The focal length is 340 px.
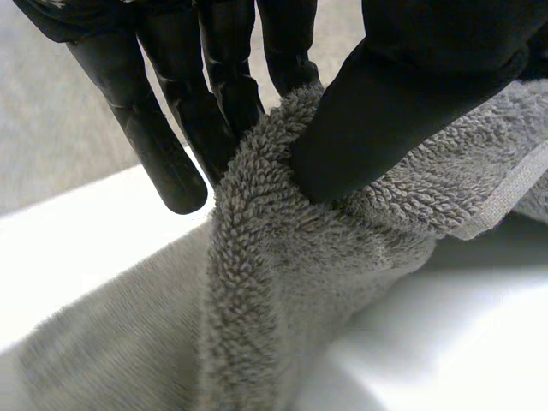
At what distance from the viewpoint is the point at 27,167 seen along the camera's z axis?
549 mm

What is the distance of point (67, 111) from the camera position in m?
0.557

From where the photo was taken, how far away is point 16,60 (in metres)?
0.504

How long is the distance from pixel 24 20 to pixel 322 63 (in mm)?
580

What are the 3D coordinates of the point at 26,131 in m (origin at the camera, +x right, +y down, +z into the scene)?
(-0.399, -0.124, 0.536)

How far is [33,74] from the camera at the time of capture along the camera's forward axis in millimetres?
520

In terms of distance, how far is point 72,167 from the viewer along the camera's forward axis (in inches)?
22.97

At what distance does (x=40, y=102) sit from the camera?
0.534m

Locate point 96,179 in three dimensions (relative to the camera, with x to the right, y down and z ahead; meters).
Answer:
(-0.324, -0.053, 0.606)

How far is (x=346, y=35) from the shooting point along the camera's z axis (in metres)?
0.821

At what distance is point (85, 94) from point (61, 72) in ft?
0.147

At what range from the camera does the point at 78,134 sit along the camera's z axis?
22.63 inches

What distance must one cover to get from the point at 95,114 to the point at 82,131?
3.7 cm

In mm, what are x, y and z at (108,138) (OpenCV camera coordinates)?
(-299, -126, 601)

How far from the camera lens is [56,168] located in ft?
1.875
